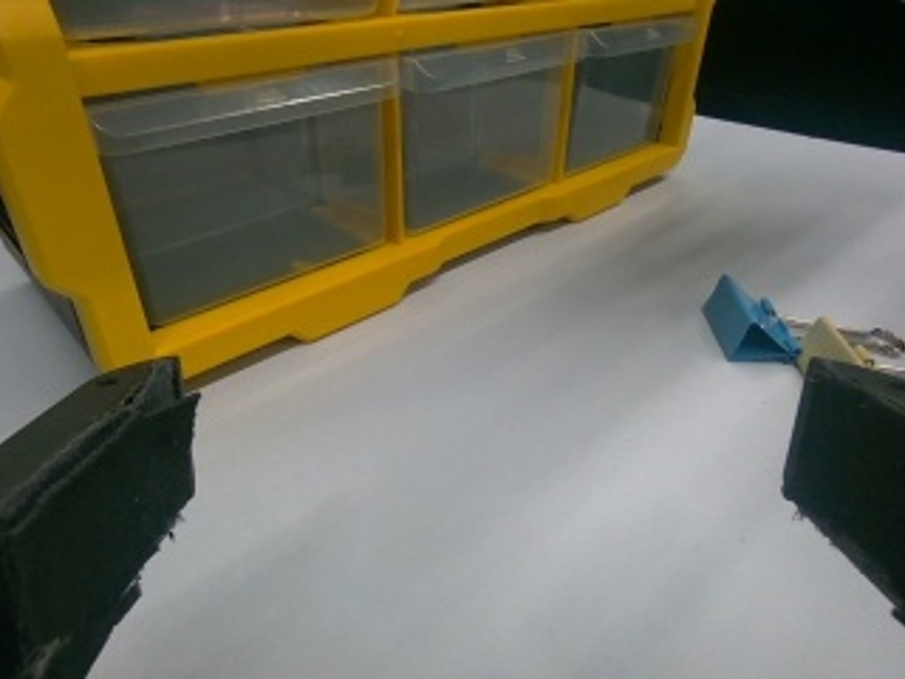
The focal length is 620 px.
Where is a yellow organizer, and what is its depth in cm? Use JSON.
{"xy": [309, 120], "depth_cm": 23.2}
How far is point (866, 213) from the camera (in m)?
0.39
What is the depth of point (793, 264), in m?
0.33
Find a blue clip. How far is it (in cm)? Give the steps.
Location: (756, 338)
Edge pixels: (717, 286), (770, 360)
Size in pixels = √((770 - 717)² + (360 - 286)²) = 91 px
True size ≈ 4.0 cm
Distance from the camera = focal length × true size / size in pixels = 620 × 4.0 / 91 = 27.3 cm
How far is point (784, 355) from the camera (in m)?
0.25
